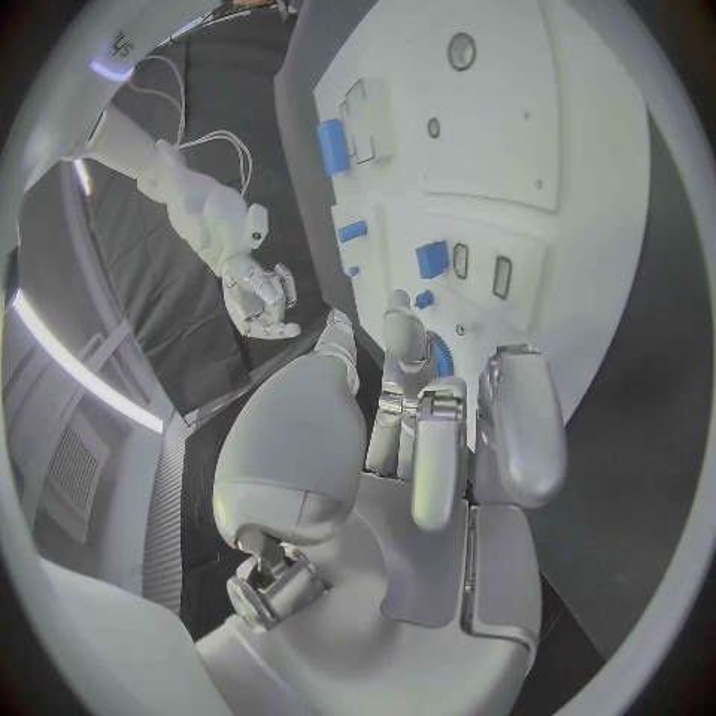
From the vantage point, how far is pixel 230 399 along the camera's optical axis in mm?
1154

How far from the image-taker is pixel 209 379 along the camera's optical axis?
107.0 cm

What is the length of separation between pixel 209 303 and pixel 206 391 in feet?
1.541

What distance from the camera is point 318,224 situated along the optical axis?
47.5cm

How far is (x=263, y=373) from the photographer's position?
1244mm

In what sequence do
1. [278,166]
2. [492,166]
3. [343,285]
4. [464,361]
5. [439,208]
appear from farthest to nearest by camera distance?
[278,166], [343,285], [464,361], [439,208], [492,166]

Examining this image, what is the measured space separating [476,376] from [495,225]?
0.118 meters

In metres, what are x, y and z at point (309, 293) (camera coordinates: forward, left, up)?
(1.217, 0.326, 0.332)

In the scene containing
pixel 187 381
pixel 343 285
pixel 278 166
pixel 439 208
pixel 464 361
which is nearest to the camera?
pixel 439 208

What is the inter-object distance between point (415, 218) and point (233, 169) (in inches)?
39.98

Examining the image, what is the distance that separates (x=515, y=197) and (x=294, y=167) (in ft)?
1.998

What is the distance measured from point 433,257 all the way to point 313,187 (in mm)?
400

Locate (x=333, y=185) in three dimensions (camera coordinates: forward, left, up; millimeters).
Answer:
(310, 50, 248)

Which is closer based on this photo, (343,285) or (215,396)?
(343,285)

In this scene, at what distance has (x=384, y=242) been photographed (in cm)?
22.8

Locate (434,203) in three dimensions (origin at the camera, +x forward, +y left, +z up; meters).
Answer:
(0.141, -0.060, 0.102)

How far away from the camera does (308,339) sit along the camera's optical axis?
1328mm

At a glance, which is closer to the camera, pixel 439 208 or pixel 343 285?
pixel 439 208

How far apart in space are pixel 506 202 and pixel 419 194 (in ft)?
0.269

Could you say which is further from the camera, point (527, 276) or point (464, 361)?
point (464, 361)

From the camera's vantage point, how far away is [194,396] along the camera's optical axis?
1041mm

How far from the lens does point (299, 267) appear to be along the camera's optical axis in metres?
1.098

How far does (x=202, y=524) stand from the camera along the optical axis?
0.689 meters
